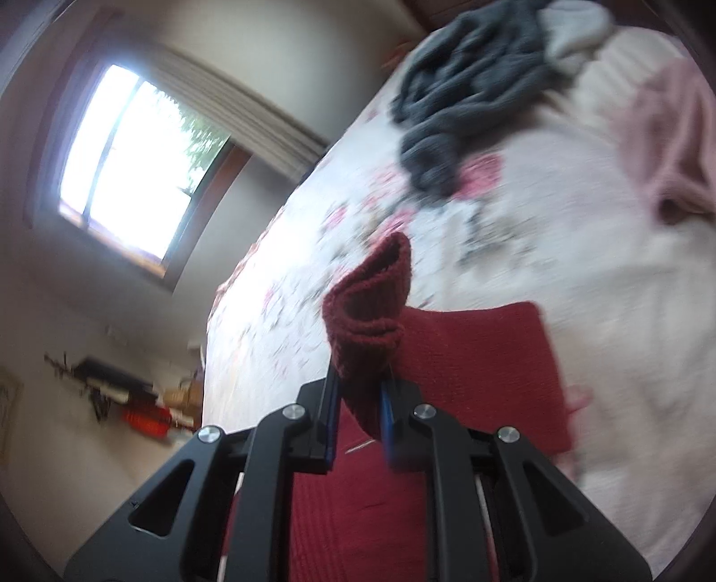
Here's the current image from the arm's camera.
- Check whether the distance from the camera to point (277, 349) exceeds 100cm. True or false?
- false
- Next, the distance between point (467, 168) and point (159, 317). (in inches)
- roughly 102.6in
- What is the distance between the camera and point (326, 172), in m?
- Looks like 1.020m.
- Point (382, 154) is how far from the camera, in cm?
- Roughly 71.3cm from the viewpoint.
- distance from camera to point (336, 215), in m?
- Roughly 0.785m from the viewpoint.
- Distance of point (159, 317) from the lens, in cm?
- I'd say 201.7cm.
